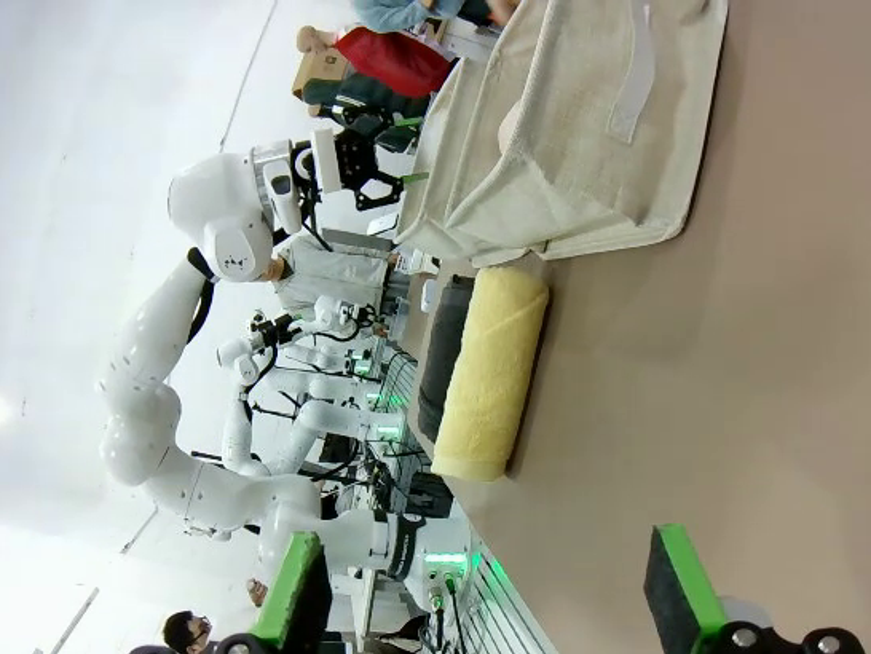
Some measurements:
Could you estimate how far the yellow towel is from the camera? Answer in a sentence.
It's about 22 inches away.

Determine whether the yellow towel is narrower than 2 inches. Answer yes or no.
no

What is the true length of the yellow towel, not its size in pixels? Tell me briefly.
About 8 inches.

